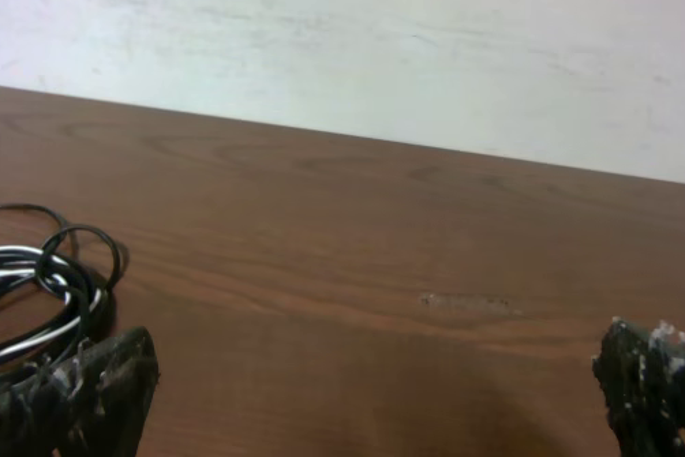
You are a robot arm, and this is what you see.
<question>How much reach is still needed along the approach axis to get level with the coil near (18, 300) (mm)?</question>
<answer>182</answer>
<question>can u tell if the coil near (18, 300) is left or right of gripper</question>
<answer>left</answer>
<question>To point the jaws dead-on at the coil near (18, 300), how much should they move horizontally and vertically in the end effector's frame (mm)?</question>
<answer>249 to the left, 117 down</answer>
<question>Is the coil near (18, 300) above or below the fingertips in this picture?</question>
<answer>above</answer>
